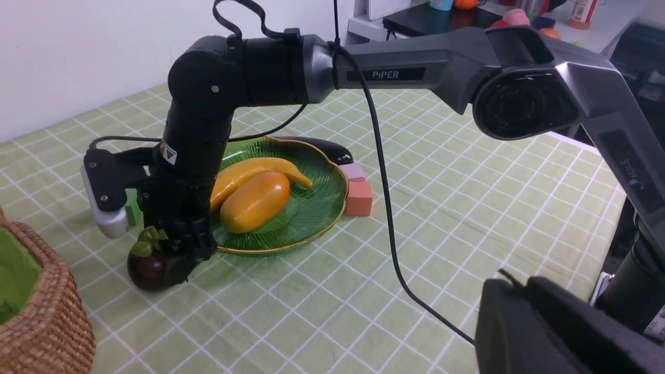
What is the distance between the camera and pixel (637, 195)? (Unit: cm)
Depth: 39.9 cm.
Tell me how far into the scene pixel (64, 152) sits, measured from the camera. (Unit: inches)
Depth: 27.1 in.
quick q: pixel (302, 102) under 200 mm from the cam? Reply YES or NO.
NO
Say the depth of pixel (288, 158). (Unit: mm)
Estimated at 687 mm.
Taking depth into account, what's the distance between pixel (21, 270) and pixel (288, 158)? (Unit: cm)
Roughly 35.8 cm.
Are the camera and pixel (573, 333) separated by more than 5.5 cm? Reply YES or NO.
YES
